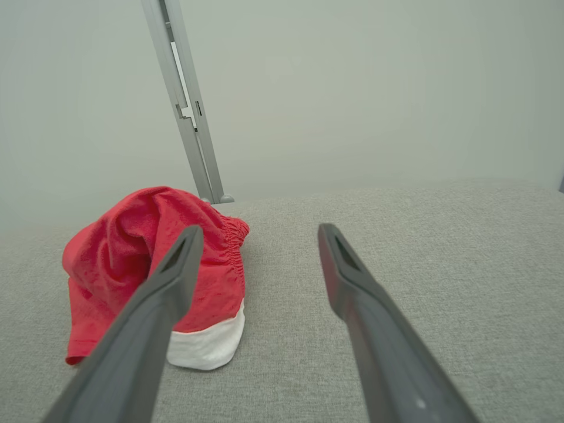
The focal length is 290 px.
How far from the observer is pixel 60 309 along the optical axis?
0.28 meters

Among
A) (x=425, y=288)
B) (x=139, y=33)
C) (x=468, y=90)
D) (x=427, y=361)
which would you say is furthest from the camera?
(x=468, y=90)

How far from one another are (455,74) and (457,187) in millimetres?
397

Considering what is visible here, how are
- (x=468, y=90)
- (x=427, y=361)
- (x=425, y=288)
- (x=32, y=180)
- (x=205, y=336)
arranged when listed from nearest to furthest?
(x=427, y=361) < (x=205, y=336) < (x=425, y=288) < (x=468, y=90) < (x=32, y=180)

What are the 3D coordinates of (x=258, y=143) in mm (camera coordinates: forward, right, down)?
(750, -61, -176)

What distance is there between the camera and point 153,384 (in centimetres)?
6.4

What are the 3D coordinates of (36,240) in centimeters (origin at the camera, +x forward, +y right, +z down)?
(43.9, -41.2, 4.9)

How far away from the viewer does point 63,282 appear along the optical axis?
0.32 metres

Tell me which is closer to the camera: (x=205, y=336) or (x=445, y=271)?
(x=205, y=336)

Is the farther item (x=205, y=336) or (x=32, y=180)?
(x=32, y=180)

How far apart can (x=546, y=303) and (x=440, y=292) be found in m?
0.07

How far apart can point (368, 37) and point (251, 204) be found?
473 millimetres

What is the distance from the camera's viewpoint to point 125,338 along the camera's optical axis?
6.2cm

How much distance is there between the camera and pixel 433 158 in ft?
2.57

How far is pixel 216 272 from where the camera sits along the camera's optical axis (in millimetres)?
218

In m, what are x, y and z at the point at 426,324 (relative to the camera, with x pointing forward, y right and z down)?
(0.236, 0.112, 0.087)

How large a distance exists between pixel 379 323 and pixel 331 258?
2.5 cm

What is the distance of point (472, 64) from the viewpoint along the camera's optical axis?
68.1 cm

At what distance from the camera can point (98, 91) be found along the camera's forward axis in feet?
2.21

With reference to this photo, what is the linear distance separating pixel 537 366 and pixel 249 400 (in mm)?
192

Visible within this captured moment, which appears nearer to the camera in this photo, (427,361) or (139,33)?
(427,361)

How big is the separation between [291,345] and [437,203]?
0.28 meters

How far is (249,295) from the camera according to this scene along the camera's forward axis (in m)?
0.27
